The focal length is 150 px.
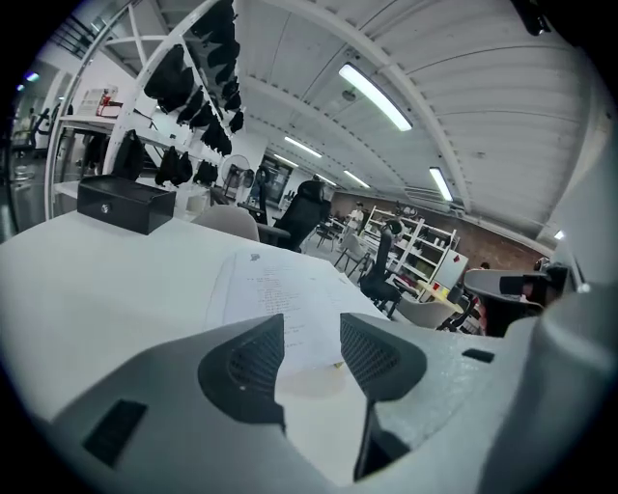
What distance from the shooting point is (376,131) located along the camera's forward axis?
7.468 ft

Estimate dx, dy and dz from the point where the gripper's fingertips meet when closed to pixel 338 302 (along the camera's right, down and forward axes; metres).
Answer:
(0.047, 0.064, 0.167)

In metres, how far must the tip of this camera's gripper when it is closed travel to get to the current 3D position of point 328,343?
0.086

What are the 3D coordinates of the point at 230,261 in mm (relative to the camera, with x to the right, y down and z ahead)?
(-168, 37, 279)

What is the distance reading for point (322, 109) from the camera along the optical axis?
2.260 meters

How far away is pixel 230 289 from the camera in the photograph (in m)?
0.195

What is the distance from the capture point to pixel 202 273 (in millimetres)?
211

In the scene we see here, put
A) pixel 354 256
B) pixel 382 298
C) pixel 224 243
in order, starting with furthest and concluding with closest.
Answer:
pixel 354 256 → pixel 382 298 → pixel 224 243

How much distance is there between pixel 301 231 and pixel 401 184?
169.73 inches

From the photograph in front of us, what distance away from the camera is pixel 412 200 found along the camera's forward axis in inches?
152.01

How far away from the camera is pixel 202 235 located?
31.9 centimetres

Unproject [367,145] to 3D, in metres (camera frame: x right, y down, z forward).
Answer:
(1.328, -2.336, 2.922)

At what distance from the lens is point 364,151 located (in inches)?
122.92

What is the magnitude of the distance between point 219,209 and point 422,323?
1.444 meters

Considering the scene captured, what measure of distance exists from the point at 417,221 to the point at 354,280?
2.828 metres

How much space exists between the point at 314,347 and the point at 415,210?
4.916m

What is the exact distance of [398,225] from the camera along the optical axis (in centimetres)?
134.4

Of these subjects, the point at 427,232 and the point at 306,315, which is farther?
the point at 427,232

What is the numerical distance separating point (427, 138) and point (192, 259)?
3139 millimetres

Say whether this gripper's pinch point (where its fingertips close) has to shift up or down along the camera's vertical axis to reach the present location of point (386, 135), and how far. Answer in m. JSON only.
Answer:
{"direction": "up", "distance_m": 2.148}

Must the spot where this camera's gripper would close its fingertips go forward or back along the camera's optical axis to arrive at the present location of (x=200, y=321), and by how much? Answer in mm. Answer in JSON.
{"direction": "forward", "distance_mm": 27}

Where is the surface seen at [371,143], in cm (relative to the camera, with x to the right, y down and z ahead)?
(135.8, -228.0, 276.4)

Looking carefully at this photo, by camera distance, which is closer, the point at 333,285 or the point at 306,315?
the point at 306,315

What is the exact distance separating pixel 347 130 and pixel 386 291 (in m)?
3.264

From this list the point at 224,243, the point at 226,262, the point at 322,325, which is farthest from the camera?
the point at 224,243

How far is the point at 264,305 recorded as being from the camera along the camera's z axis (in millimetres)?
189

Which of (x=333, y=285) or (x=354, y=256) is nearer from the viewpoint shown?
(x=333, y=285)
